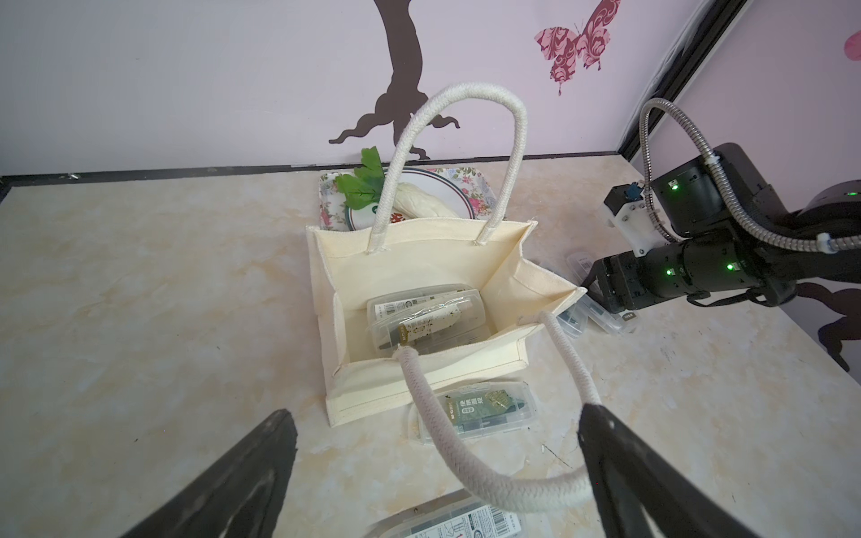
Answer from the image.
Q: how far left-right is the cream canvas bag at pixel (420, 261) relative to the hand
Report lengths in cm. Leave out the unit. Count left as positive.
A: 1.5
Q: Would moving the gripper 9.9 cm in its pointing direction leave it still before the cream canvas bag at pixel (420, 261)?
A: Yes
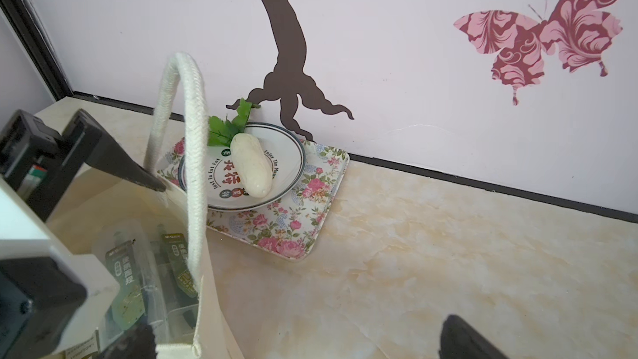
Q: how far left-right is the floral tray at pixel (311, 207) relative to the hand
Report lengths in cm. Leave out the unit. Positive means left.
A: -1.7
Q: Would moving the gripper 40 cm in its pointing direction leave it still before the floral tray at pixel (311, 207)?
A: No
